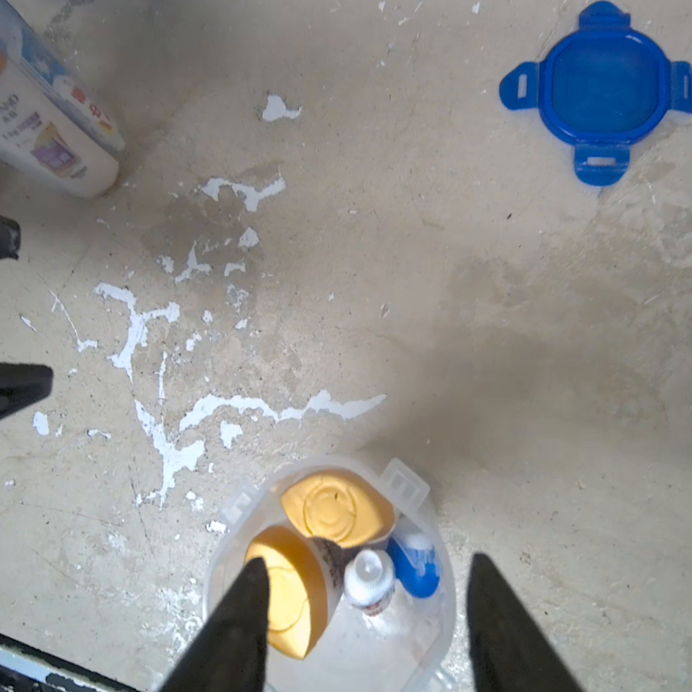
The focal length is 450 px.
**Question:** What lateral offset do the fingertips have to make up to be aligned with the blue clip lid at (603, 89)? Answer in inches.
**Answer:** 6.3 in right.

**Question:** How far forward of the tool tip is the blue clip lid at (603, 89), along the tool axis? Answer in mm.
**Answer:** Approx. 276 mm.

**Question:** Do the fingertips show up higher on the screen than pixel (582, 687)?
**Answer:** Yes.

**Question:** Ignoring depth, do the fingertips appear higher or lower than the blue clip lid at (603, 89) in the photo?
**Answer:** Lower.

